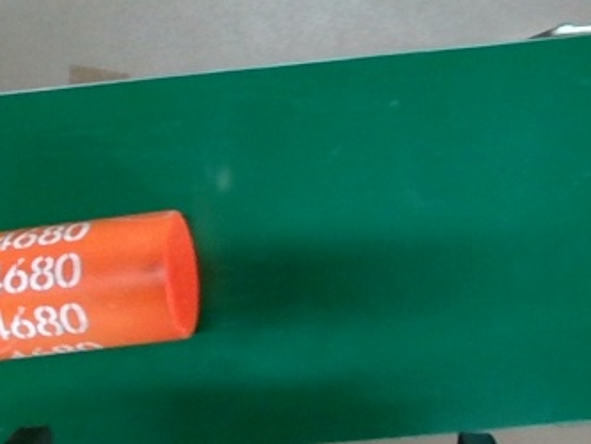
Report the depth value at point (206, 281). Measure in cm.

26.5

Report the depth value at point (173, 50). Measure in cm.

32.4

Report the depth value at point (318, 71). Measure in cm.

25.3

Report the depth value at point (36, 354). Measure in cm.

24.9

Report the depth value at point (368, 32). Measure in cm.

31.9

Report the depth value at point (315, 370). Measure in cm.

26.8

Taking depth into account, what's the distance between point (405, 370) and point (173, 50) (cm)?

18.0

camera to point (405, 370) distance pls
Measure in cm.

26.7

